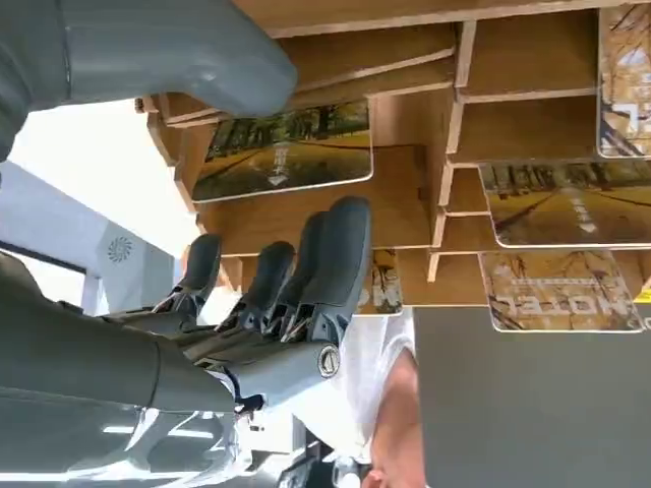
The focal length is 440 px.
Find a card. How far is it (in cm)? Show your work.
Pixel: (555, 290)
Edge pixels: (486, 291), (628, 291)
Apparent span = 628 - 486 = 142 px
True span ≈ 5.4 cm
Distance = focal length * true span / apparent span = 440 * 5.4 / 142 = 16.7 cm
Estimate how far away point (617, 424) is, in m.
0.29
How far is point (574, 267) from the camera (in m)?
0.18
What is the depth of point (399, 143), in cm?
23.0
